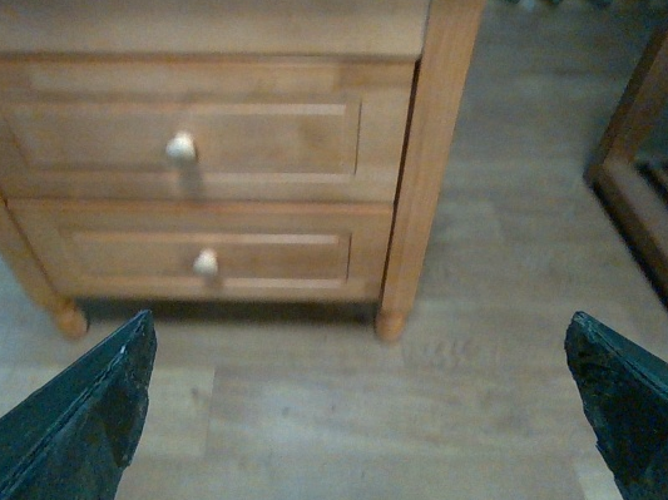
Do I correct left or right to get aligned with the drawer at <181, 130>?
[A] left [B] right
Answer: A
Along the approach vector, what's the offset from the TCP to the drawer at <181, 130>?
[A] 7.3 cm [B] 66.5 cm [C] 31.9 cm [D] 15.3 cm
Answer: C
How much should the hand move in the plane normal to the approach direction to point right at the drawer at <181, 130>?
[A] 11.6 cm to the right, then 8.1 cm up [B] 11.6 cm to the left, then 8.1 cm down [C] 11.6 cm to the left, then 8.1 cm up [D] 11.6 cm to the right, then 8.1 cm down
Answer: B
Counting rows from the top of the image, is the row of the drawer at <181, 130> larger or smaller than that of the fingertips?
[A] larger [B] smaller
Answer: B
